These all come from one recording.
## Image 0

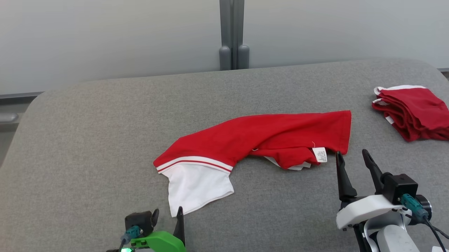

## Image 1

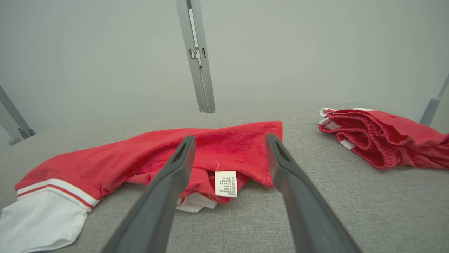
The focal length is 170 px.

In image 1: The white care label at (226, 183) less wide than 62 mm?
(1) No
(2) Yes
(2) Yes

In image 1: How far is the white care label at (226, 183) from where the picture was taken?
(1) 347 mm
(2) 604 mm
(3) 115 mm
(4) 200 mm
(4) 200 mm

